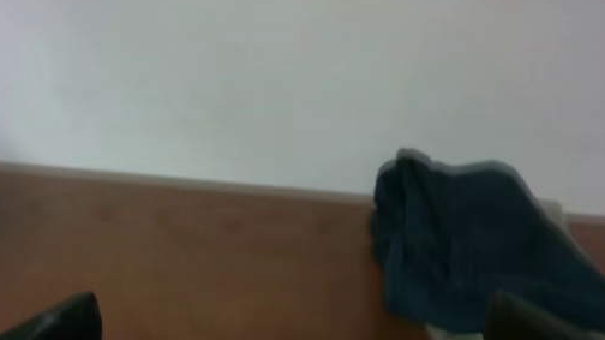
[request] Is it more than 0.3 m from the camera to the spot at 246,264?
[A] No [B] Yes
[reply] [B]
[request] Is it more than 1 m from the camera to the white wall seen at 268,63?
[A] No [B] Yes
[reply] [A]
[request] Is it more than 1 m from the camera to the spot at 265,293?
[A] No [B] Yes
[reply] [A]
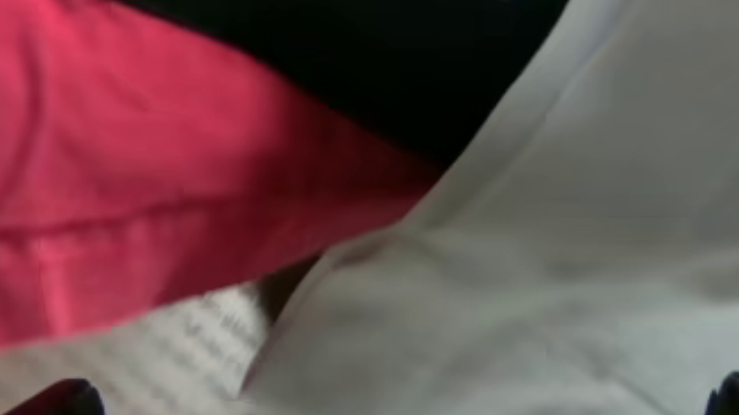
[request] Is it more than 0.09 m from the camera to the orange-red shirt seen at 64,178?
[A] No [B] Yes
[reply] [B]
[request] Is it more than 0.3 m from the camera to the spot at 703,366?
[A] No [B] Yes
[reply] [A]
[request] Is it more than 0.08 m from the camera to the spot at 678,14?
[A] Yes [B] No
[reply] [A]
